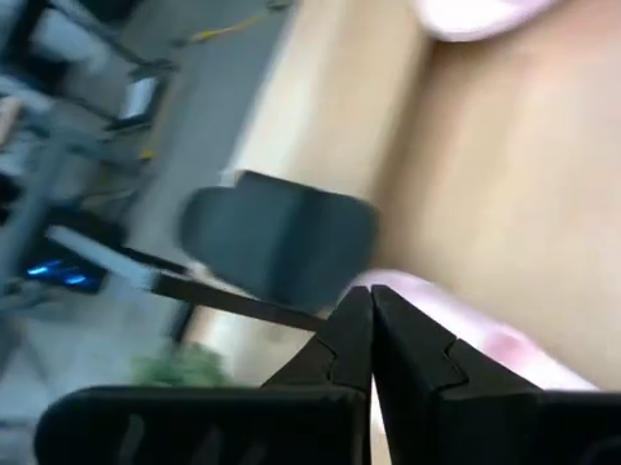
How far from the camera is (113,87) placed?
363.1 cm

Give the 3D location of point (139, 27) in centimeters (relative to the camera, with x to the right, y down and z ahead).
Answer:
(-164.7, -197.4, 406.0)

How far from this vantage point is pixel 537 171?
0.288 m

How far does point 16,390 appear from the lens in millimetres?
2968

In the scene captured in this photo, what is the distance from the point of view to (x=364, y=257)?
278 millimetres

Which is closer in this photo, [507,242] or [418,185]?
[507,242]

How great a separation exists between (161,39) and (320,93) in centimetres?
384.6

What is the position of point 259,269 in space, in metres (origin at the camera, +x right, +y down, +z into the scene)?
(-0.035, 0.025, 0.290)

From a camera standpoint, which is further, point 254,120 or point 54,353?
point 54,353

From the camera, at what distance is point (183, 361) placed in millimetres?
323

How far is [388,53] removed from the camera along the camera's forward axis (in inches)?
14.37

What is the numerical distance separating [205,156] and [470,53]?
228.9 centimetres

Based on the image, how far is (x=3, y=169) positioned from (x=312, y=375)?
3344 mm

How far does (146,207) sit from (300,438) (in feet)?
9.553

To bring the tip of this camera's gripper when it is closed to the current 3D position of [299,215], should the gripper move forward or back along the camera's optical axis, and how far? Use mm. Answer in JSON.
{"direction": "forward", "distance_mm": 188}

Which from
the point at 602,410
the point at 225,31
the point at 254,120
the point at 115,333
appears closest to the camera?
the point at 602,410

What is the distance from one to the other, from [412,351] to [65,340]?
324.1 cm

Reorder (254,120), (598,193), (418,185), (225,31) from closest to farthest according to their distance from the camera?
(598,193), (418,185), (254,120), (225,31)

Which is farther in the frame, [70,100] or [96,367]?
[70,100]

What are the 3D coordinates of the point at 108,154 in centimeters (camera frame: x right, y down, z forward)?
(-144.1, -55.8, 301.2)

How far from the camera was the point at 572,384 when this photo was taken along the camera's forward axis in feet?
0.685

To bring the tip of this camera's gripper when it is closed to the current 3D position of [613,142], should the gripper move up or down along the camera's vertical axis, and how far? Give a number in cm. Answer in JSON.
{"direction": "up", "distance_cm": 7.8}

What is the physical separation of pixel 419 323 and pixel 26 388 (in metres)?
3.583

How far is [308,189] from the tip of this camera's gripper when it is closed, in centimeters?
20.0

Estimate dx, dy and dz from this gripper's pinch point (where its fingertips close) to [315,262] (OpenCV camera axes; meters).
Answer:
(-0.009, 0.001, 0.180)

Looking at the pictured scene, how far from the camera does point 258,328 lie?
1.187ft

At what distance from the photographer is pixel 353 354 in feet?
0.226
